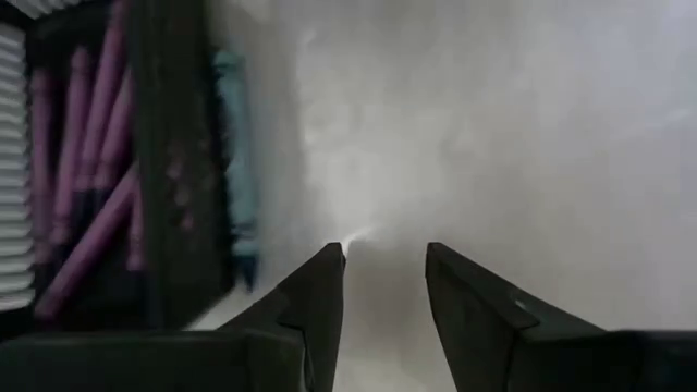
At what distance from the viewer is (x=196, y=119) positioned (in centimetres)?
11.6

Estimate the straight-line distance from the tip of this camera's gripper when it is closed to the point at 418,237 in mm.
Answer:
16

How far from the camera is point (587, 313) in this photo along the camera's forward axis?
10.4 cm

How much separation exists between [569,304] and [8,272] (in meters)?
0.20

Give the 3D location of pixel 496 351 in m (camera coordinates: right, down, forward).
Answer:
(0.026, 0.028, 0.064)

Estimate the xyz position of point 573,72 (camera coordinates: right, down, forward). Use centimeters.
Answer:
(7.1, -4.1, 11.2)

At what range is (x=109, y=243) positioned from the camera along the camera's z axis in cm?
13.6

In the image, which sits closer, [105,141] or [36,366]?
[36,366]

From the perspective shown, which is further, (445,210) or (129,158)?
(129,158)

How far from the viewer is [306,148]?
130 millimetres

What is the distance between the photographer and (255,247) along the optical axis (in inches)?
5.12

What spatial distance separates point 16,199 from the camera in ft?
0.46

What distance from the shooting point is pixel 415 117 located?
122 millimetres

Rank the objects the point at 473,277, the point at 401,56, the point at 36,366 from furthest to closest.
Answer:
1. the point at 401,56
2. the point at 473,277
3. the point at 36,366

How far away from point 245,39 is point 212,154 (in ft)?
0.17

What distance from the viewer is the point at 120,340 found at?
0.04m

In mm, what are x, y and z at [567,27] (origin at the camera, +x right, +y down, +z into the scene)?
(71, -56, 114)

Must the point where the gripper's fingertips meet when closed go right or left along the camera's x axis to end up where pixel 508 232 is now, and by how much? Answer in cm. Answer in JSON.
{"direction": "right", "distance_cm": 4.0}

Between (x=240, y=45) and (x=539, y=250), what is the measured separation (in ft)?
0.44

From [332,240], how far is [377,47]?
7.2 cm

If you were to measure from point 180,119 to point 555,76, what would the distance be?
0.12 meters

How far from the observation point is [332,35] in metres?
0.13

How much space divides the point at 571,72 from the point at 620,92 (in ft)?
0.05

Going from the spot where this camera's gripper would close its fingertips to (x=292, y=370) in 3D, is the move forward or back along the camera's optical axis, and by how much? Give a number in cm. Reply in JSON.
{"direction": "back", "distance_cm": 5.8}

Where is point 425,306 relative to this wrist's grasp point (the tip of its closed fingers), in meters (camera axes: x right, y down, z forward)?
(0.014, 0.016, 0.005)

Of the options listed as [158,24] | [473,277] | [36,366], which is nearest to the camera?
[36,366]

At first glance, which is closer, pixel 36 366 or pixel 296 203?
pixel 36 366
